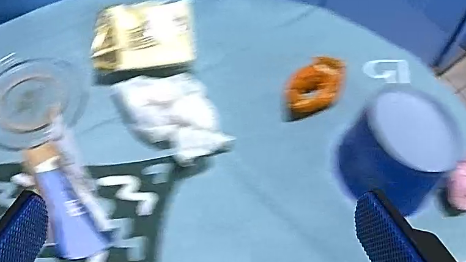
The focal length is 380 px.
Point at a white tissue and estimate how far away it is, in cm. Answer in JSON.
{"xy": [172, 109], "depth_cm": 23.3}
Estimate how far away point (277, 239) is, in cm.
20.7
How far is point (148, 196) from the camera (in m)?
0.221
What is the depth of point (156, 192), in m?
0.223
